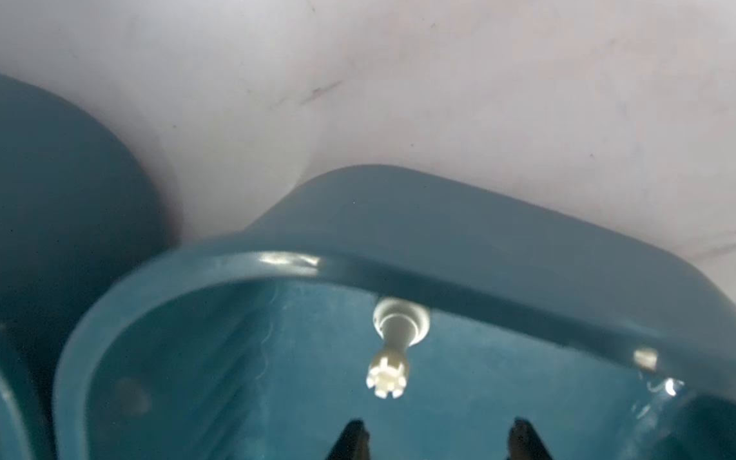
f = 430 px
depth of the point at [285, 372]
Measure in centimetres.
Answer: 16.5
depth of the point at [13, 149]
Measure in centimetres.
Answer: 10.4
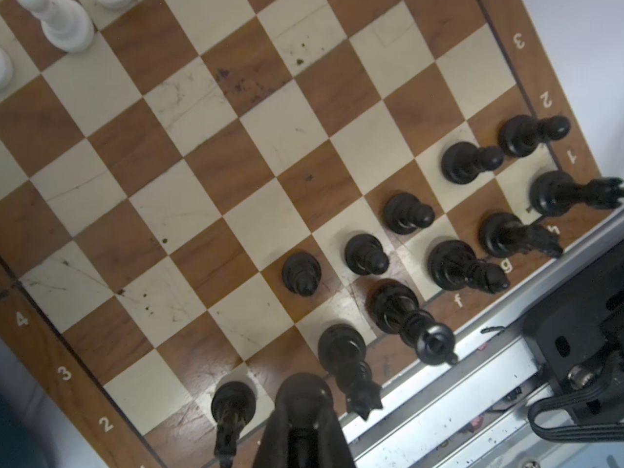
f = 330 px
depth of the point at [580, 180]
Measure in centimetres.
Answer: 14.6
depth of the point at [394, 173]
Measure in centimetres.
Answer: 13.6
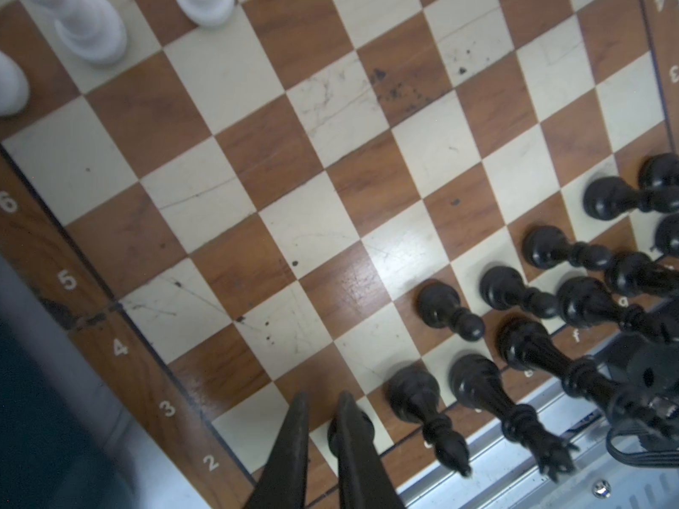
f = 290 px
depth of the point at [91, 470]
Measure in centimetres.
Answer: 9.4
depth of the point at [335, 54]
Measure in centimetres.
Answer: 8.8
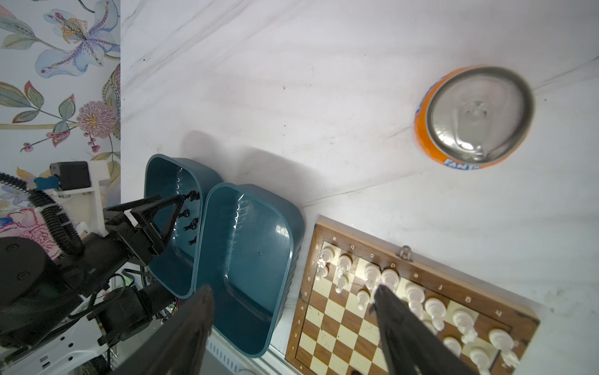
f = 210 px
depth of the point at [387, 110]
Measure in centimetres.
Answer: 25.6
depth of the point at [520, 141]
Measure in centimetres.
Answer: 12.2
